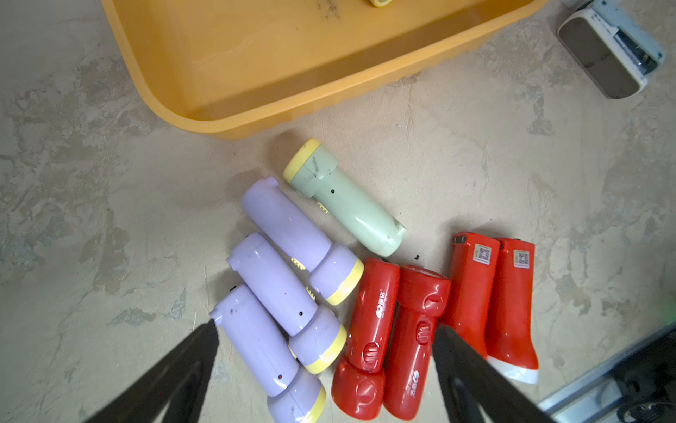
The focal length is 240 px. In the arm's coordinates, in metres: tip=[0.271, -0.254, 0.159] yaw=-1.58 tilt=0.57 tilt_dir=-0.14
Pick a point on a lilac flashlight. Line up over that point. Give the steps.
Lilac flashlight: pixel (332, 263)
Where the gripper would land: (317, 282)
Error right in the image ~ 0.012 m
Error up in the image ~ 0.015 m
Image right, in the arm's axes = (cos(yaw), sin(yaw)) = (cos(-1.58), sin(-1.58)) = (-0.009, -1.000)
Image up, in the arm's axes = (-sin(yaw), cos(yaw)) = (1.000, -0.009)
Move = error right * image right + error up * image up = 0.012 * (-0.009, -1.000) + 0.015 * (1.000, -0.009) = (0.015, -0.012) m
Target = tip + move = (0.271, -0.254) + (0.015, -0.012) = (0.286, -0.266) m
Distance to move = sqrt(0.015**2 + (-0.012)**2) = 0.019 m
Lined up to begin with (within 0.02 m)? 0.019 < 0.02, so yes
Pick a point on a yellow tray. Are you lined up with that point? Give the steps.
Yellow tray: pixel (233, 66)
Where the gripper would land: (317, 282)
Error right in the image ~ -0.084 m
Error up in the image ~ 0.192 m
Image right, in the arm's axes = (cos(yaw), sin(yaw)) = (cos(-1.58), sin(-1.58)) = (-0.009, -1.000)
Image up, in the arm's axes = (-sin(yaw), cos(yaw)) = (1.000, -0.009)
Move = error right * image right + error up * image up = -0.084 * (-0.009, -1.000) + 0.192 * (1.000, -0.009) = (0.193, 0.082) m
Target = tip + move = (0.271, -0.254) + (0.193, 0.082) = (0.464, -0.172) m
Distance to move = sqrt(0.193**2 + 0.082**2) = 0.210 m
Lined up (within 0.02 m)? 0.210 >= 0.02, so no
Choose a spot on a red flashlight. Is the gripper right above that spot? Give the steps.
Red flashlight: pixel (423, 285)
Where the gripper would land: (317, 282)
Error right in the image ~ 0.090 m
Error up in the image ~ -0.003 m
Image right, in the arm's axes = (cos(yaw), sin(yaw)) = (cos(-1.58), sin(-1.58)) = (-0.009, -1.000)
Image up, in the arm's axes = (-sin(yaw), cos(yaw)) = (1.000, -0.009)
Move = error right * image right + error up * image up = 0.090 * (-0.009, -1.000) + (-0.003) * (1.000, -0.009) = (-0.004, -0.090) m
Target = tip + move = (0.271, -0.254) + (-0.004, -0.090) = (0.267, -0.344) m
Distance to move = sqrt((-0.004)**2 + (-0.090)**2) = 0.090 m
Lined up (within 0.02 m)? 0.090 >= 0.02, so no
